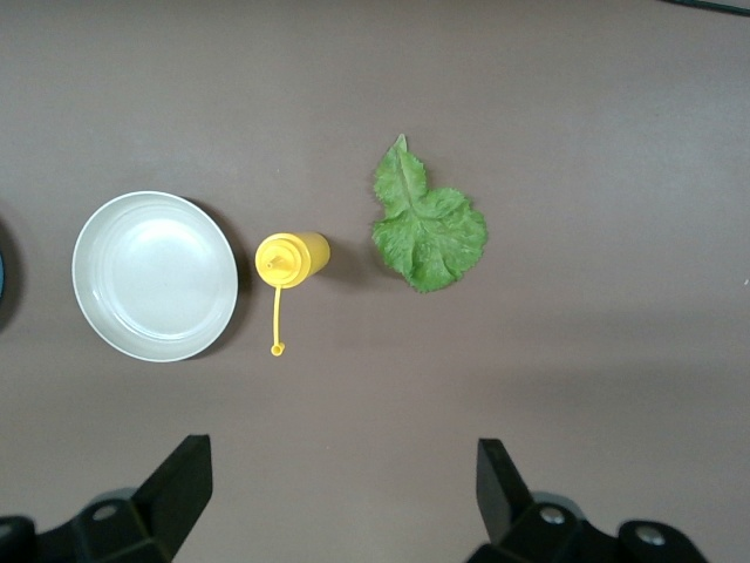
Straight-line range from the fingertips to the yellow bottle: 23.6 cm.
Compared with the fingertips, the leaf sits off to the side by 7.2 cm right.
To be level with the leaf, the gripper must still advance 35.0 cm.
